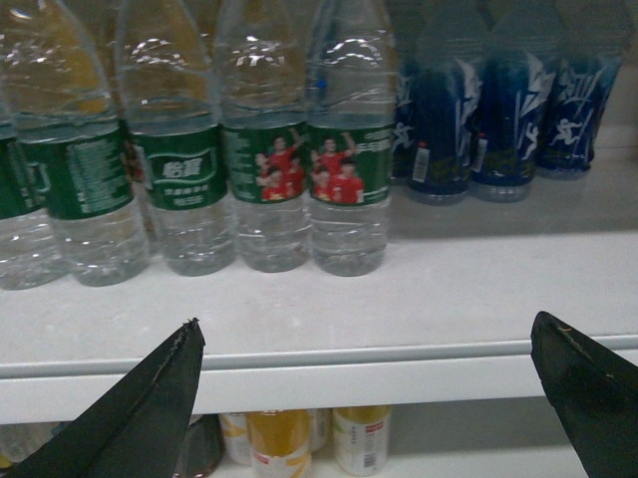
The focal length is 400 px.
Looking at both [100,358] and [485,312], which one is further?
[485,312]

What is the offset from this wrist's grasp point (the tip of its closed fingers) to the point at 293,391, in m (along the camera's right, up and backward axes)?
(-0.031, -0.065, -0.150)

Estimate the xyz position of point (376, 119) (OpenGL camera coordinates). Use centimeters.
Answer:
(3.0, 8.6, -26.0)

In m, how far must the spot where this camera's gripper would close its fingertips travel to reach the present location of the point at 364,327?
0.172

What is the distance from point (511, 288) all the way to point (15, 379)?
0.337m

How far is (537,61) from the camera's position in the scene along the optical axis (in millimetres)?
364

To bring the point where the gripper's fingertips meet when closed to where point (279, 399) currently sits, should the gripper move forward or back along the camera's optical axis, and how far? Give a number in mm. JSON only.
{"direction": "forward", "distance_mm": 150}

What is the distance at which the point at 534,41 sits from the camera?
0.367 meters

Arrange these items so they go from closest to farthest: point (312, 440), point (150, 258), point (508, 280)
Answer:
point (508, 280)
point (150, 258)
point (312, 440)

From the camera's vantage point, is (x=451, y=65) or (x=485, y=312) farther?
(x=451, y=65)

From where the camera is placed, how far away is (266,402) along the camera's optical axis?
0.822ft

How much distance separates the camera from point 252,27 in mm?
244

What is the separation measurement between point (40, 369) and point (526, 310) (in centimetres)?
31.9

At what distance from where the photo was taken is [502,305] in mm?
286

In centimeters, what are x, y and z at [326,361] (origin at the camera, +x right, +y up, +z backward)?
(-0.2, -6.9, -25.1)

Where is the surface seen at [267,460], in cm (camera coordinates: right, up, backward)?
(-6.2, -21.3, -40.6)

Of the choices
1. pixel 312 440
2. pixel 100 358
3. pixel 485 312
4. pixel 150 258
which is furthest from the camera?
pixel 312 440

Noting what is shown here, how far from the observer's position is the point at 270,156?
0.274m

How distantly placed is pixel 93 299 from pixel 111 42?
0.591 ft

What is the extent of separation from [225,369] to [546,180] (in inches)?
17.37

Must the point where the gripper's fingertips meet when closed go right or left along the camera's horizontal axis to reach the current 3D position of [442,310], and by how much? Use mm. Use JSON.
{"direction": "right", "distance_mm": 70}

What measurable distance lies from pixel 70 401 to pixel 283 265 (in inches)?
6.56

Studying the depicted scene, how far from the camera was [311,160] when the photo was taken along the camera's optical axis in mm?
282

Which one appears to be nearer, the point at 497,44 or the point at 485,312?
the point at 485,312

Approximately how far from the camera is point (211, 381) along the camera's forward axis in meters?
0.245

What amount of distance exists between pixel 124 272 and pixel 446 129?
1.050 feet

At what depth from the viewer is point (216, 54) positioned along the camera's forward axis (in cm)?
25.5
